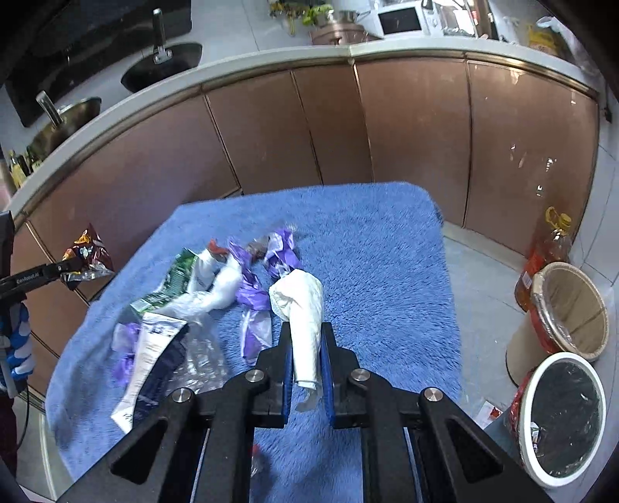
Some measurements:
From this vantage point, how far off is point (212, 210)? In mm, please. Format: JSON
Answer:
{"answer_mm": 470}
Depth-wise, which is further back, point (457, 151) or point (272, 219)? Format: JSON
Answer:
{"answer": "point (457, 151)"}
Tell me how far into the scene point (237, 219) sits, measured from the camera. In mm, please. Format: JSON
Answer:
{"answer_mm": 406}
